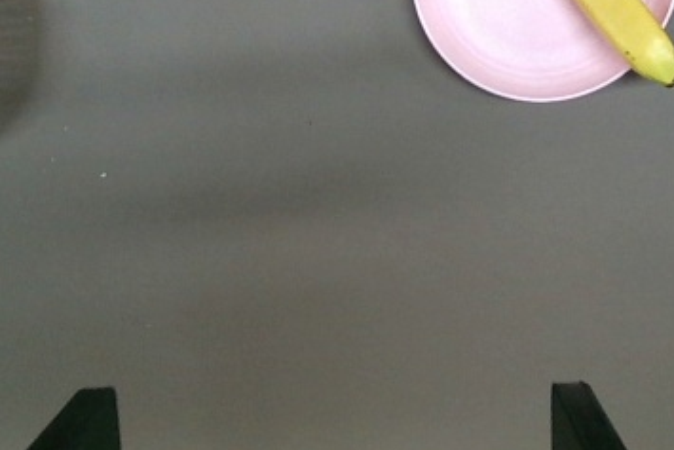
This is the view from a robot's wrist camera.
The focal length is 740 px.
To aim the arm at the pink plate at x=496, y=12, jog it 10.1 cm to the right and 10.2 cm up.
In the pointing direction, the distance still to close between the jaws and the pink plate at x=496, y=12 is 41.4 cm.
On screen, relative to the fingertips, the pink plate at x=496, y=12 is higher.
